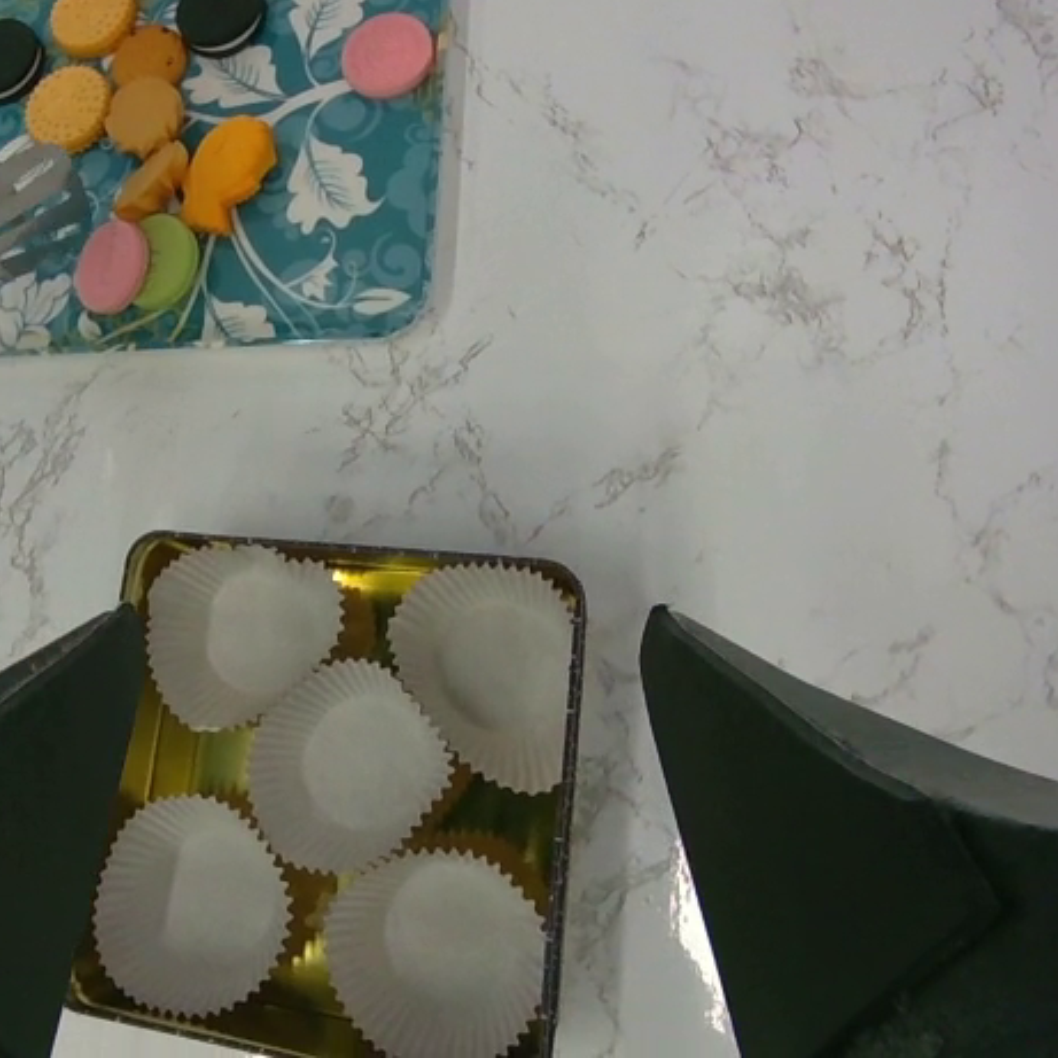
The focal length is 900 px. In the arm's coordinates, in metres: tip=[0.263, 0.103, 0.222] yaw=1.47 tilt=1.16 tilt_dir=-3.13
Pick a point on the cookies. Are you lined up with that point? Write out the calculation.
Cookies: pixel (127, 118)
Where the gripper would land, going straight down: (519, 708)
Gap right in the image: about -0.176 m
Gap up in the image: about 0.284 m
Image right, in the arm's axes = (cos(yaw), sin(yaw)) = (cos(1.47), sin(1.47)) = (0.101, 0.995)
Image up, in the arm's axes = (-sin(yaw), cos(yaw)) = (-0.995, 0.101)
Move = gap right * image right + gap up * image up = -0.176 * (0.101, 0.995) + 0.284 * (-0.995, 0.101) = (-0.300, -0.146) m
Goal = tip + move = (0.263, 0.103) + (-0.300, -0.146) = (-0.037, -0.043) m
Distance to move = sqrt((-0.300)^2 + (-0.146)^2) = 0.334 m
Lined up (within 0.02 m)? 0.334 >= 0.02, so no
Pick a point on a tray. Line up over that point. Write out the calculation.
Tray: pixel (356, 232)
Where the gripper would land, going straight down: (519, 708)
Gap right in the image: about -0.065 m
Gap up in the image: about 0.213 m
Image right, in the arm's axes = (cos(yaw), sin(yaw)) = (cos(1.47), sin(1.47)) = (0.101, 0.995)
Image up, in the arm's axes = (-sin(yaw), cos(yaw)) = (-0.995, 0.101)
Move = gap right * image right + gap up * image up = -0.065 * (0.101, 0.995) + 0.213 * (-0.995, 0.101) = (-0.218, -0.043) m
Goal = tip + move = (0.263, 0.103) + (-0.218, -0.043) = (0.045, 0.060) m
Distance to move = sqrt((-0.218)^2 + (-0.043)^2) = 0.222 m
Lined up to begin with (within 0.02 m)? 0.222 >= 0.02, so no
